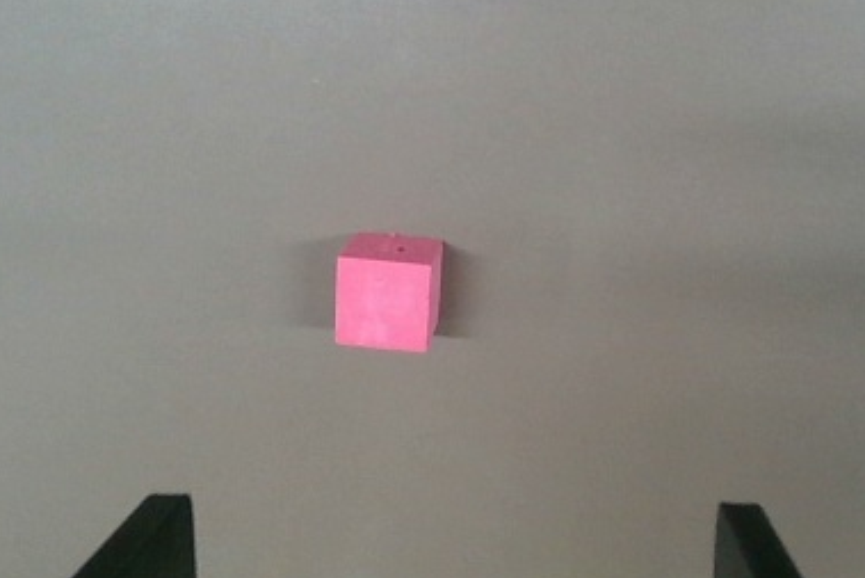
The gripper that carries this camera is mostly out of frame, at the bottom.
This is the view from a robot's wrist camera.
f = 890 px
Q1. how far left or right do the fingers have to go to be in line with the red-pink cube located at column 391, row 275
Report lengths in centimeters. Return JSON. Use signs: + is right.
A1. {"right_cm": -6.6}

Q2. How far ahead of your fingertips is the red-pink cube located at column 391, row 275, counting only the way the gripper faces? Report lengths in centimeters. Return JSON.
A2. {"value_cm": 39.7}

